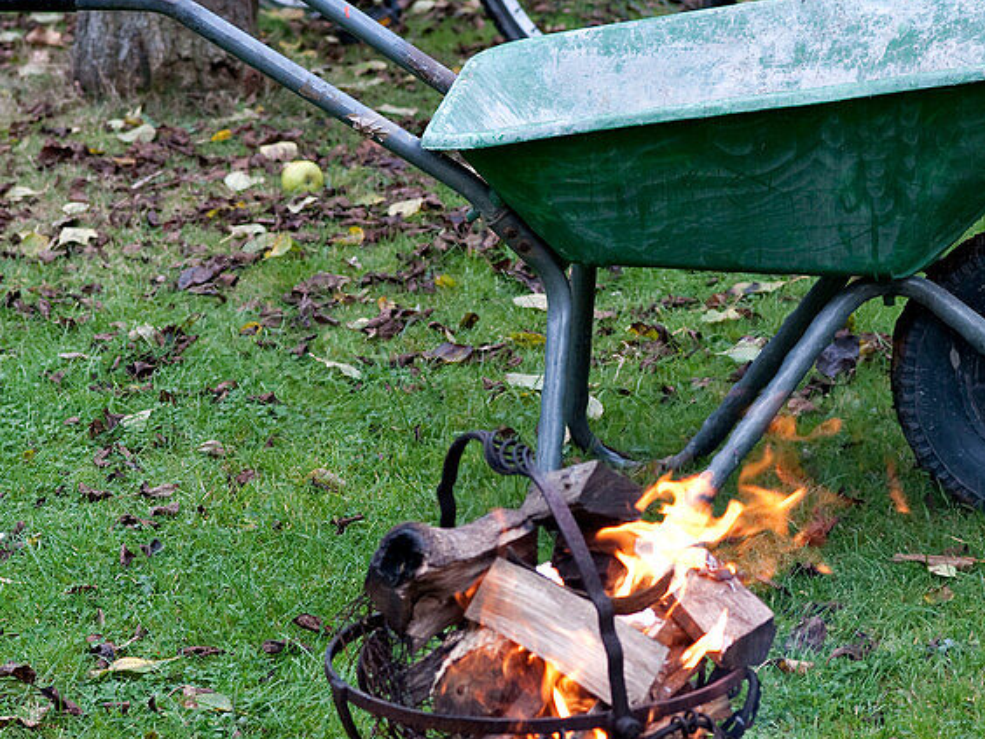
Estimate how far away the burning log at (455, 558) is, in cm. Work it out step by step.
Edges: (373, 608), (609, 466)
Real size ≈ 39.8 cm
Apparent size = √((609 - 373)² + (608 - 466)²) = 275 px
Focal length ≈ 3850 px
Distance from the camera = focal length × real size / apparent size = 3850 × 39.8 / 275 = 557.2 cm
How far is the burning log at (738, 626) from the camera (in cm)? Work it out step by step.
Edges: (684, 580), (766, 657)
Real size ≈ 16.5 cm
Apparent size = √((766 - 684)² + (657 - 580)²) = 112 px
Distance from the camera = focal length × real size / apparent size = 3850 × 16.5 / 112 = 567.2 cm
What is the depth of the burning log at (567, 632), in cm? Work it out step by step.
Edges: (483, 575), (655, 681)
Real size ≈ 28.2 cm
Apparent size = √((655 - 483)² + (681 - 575)²) = 202 px
Distance from the camera = focal length × real size / apparent size = 3850 × 28.2 / 202 = 537.5 cm
